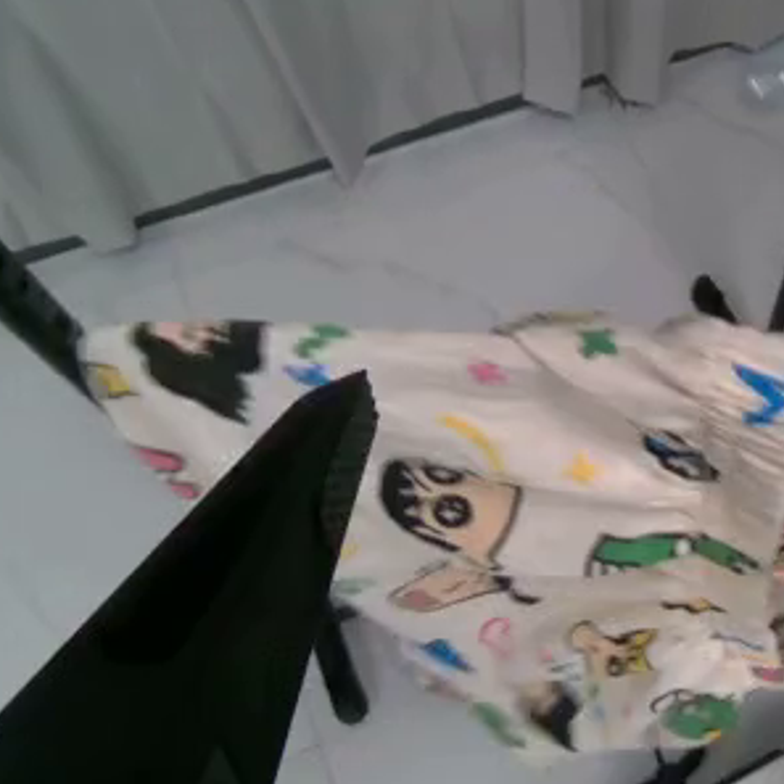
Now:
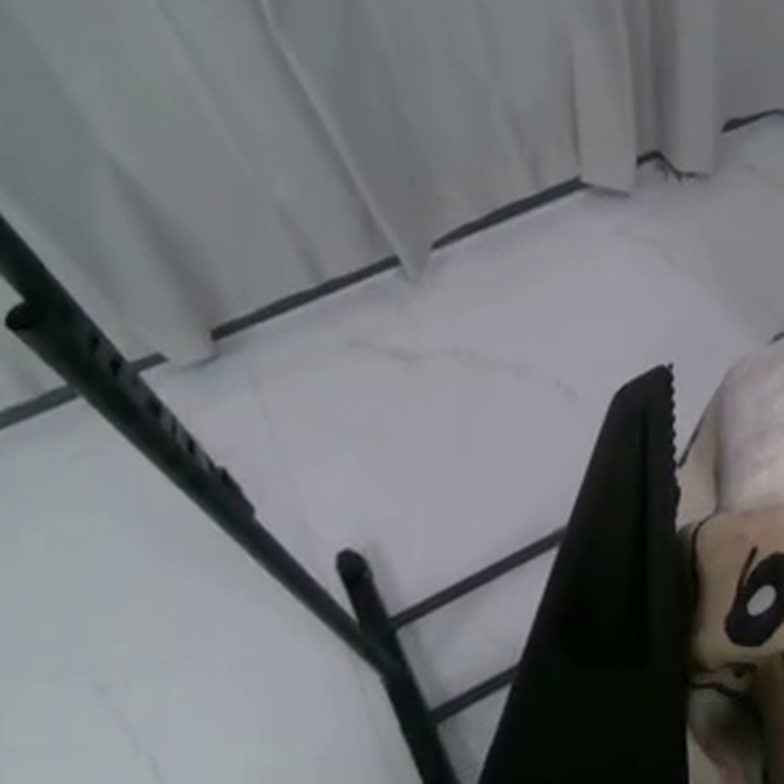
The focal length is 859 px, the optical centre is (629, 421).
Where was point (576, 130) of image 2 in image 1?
[523, 49]
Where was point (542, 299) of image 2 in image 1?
[474, 218]
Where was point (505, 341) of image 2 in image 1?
[434, 257]
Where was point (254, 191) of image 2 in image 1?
[184, 80]
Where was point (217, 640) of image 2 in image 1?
[130, 528]
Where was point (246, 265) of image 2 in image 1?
[174, 155]
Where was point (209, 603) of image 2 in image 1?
[124, 492]
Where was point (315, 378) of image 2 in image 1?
[240, 278]
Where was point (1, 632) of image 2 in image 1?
out of view
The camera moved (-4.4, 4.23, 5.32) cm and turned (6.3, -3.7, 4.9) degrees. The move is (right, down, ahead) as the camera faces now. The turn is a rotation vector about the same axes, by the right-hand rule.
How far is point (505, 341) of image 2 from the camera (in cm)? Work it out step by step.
Same point in image 1: (434, 257)
Lens distortion: small
With the camera's turn undone = (434, 257) rotated by (-6.3, 3.7, -4.9) degrees = (485, 369)
Parallax in y = 369 - 341 = 28 px
Pixels from centre = 369 - 421 = -52 px
Depth = (focal length · move down - pixels from centre · move ahead) / parallax = (859 · 4.23 - (-52) · 5.32) / 28 = (3633.57 - (-276.64)) / 28 = 3910.21 / 28 = 139.7 cm
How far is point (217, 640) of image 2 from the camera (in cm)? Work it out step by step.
Same point in image 1: (130, 528)
Lens distortion: small
With the camera's turn undone = (130, 528) rotated by (-6.3, 3.7, -4.9) degrees = (206, 660)
Parallax in y = 660 - 640 = 20 px
Pixels from centre = 660 - 421 = 239 px
Depth = (focal length · move down - pixels from centre · move ahead) / parallax = (859 · 4.23 - 239 · 5.32) / 20 = (3633.57 - 1271.48) / 20 = 2362.09 / 20 = 118.1 cm
